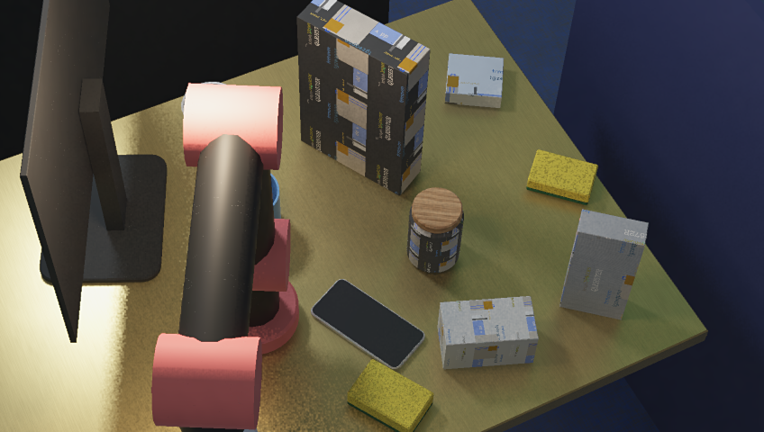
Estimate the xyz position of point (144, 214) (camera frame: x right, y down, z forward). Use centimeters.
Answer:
(-34.2, -0.2, 207.5)

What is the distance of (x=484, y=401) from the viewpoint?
1928 mm

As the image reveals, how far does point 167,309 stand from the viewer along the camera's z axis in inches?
78.64

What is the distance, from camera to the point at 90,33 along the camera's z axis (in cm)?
194.5

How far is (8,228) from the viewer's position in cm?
206.7

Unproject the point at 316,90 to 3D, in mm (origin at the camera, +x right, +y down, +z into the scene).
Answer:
(-93, -178, 2046)

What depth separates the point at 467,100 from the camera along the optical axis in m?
2.208

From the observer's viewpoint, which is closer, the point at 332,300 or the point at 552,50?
the point at 332,300

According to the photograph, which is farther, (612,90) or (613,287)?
(612,90)

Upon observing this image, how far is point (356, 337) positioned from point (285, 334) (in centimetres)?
9.9

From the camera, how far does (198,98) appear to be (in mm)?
1578

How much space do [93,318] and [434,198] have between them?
1.635 feet

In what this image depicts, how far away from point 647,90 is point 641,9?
0.149 metres

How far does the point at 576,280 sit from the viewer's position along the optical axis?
6.406ft

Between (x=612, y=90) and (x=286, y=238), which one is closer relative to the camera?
(x=286, y=238)

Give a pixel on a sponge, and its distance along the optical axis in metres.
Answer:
(390, 398), 1.894 metres

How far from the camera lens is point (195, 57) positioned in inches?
102.62

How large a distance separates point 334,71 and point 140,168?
1.136 ft
